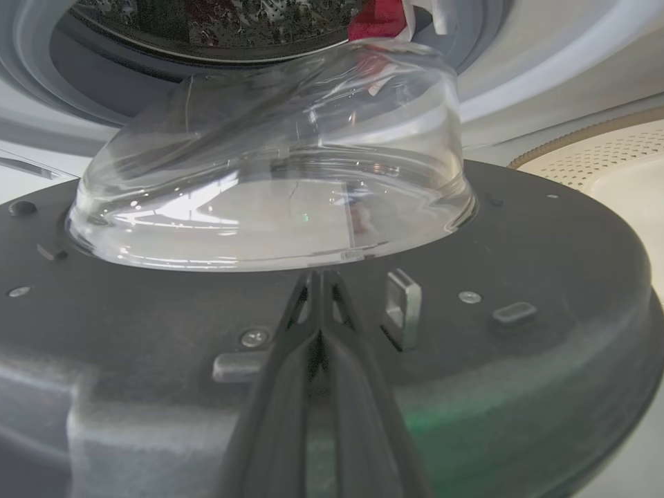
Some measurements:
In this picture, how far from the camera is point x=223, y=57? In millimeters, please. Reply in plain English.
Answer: Looking through the camera, point x=223, y=57 is about 376 millimeters away.
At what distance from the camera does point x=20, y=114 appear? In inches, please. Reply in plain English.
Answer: The camera sees point x=20, y=114 at a depth of 10.9 inches.
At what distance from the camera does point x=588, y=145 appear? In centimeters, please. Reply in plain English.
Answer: In camera coordinates, point x=588, y=145 has a depth of 35.0 centimeters.
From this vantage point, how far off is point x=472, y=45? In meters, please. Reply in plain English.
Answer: Looking through the camera, point x=472, y=45 is about 0.225 meters away.
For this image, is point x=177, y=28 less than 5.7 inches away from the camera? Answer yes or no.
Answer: no
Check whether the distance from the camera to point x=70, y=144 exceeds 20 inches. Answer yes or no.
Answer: no
